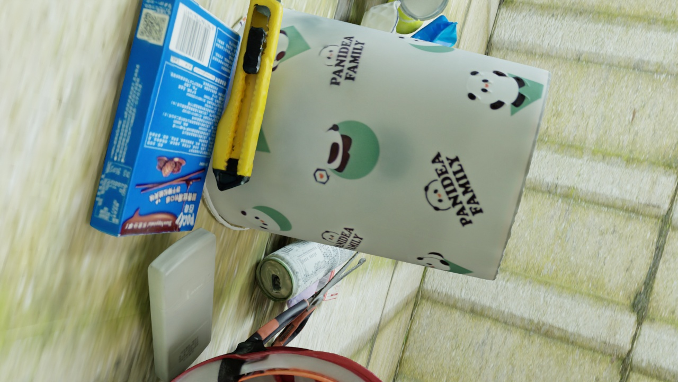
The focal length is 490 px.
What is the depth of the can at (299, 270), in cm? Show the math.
Endpoints: (269, 298), (346, 249)
Real size ~ 11.6 cm
Size in pixels = sqrt((346 - 269)**2 + (298 - 249)**2) = 91 px
Distance = focal length * real size / size in pixels = 490 * 11.6 / 91 = 62.5 cm
